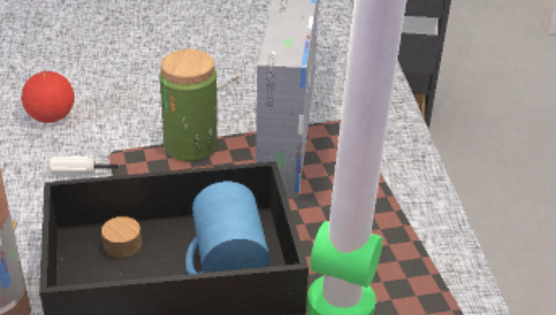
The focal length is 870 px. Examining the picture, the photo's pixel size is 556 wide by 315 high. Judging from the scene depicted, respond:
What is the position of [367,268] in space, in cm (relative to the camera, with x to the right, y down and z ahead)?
(9.3, 11.7, 92.5)

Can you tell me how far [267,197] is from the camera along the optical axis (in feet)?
3.783

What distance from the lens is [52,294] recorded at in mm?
928

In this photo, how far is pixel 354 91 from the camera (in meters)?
0.833

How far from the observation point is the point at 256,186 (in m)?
1.138

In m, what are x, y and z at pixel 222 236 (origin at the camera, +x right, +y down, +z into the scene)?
(-0.063, 0.089, 0.979)

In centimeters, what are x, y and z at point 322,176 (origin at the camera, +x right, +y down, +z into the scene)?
(6.0, 2.7, 122.7)

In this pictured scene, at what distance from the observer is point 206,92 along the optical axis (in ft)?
3.882

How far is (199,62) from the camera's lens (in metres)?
1.187

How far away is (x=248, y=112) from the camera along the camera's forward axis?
4.445ft

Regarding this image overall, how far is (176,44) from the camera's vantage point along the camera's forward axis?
1522 mm

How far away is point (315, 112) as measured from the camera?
53.48 inches
